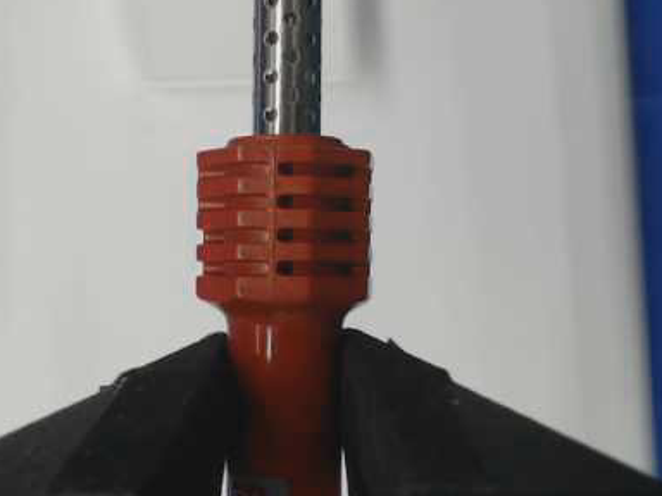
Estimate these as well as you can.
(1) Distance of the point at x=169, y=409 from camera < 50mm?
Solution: no
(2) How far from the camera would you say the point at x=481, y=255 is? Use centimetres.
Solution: 32.5
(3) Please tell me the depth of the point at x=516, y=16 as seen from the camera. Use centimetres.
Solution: 32.6
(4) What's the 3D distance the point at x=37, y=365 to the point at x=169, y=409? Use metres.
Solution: 0.212
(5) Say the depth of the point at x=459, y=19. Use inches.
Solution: 12.7
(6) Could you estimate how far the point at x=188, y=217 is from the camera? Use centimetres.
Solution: 31.3
